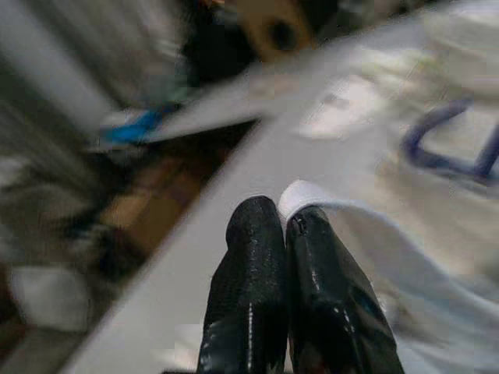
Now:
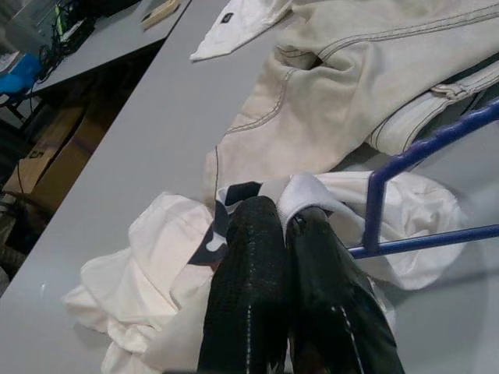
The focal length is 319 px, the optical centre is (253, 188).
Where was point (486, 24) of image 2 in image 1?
out of view
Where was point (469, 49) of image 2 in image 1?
out of view
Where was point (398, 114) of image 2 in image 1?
out of view
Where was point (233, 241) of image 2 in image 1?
on the gripper
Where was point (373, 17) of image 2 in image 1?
out of view
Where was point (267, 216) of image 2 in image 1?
on the gripper
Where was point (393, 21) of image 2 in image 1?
out of view
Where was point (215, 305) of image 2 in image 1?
on the gripper
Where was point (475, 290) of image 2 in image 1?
out of view
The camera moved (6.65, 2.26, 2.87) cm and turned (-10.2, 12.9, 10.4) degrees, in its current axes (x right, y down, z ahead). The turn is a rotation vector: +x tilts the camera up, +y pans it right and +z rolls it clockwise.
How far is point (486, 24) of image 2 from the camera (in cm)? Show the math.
Same point in image 1: out of view, so can't triangulate
Depth ≈ 25.1 cm
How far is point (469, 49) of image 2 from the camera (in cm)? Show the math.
Same point in image 1: out of view, so can't triangulate
Depth ≈ 24.5 cm
